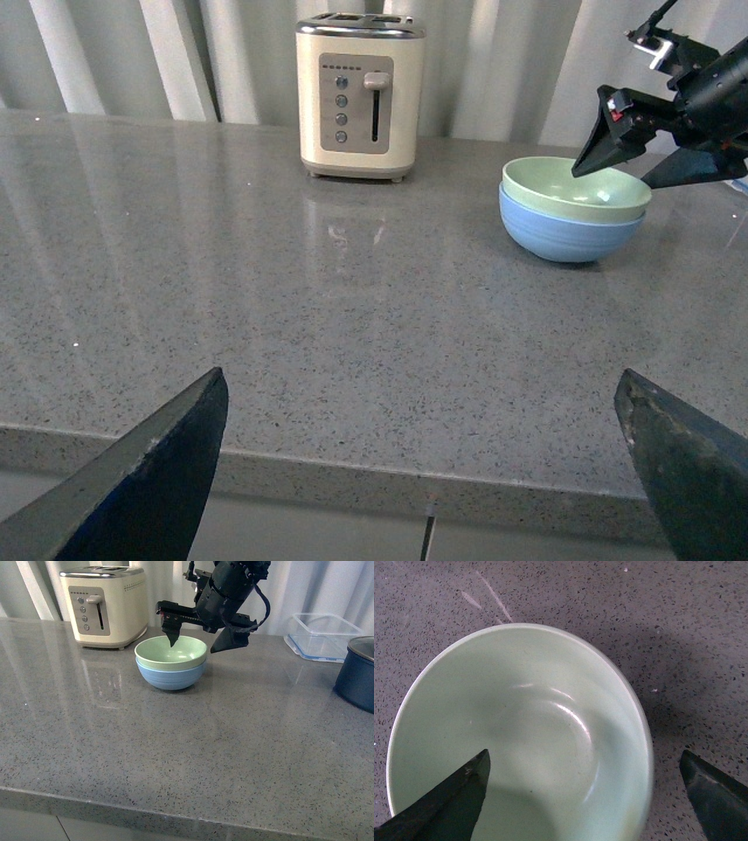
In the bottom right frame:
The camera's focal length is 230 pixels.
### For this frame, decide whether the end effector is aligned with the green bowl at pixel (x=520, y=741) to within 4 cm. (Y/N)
N

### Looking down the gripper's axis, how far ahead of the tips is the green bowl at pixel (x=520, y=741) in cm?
around 5.4 cm

